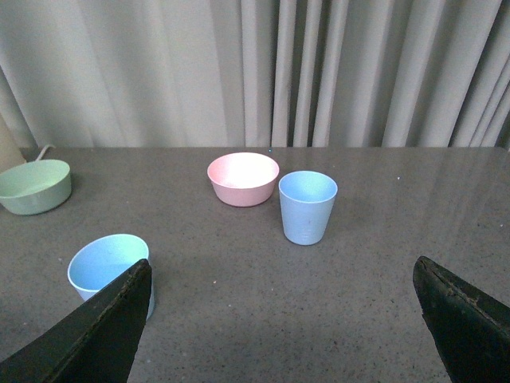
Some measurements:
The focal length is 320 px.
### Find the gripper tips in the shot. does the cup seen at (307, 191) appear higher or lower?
Higher.

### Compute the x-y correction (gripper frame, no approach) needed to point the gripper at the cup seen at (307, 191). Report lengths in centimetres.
6.6 centimetres to the right; 15.6 centimetres down.

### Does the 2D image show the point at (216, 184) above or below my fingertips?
Above.

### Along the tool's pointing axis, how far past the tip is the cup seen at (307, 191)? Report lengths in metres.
0.325 metres.

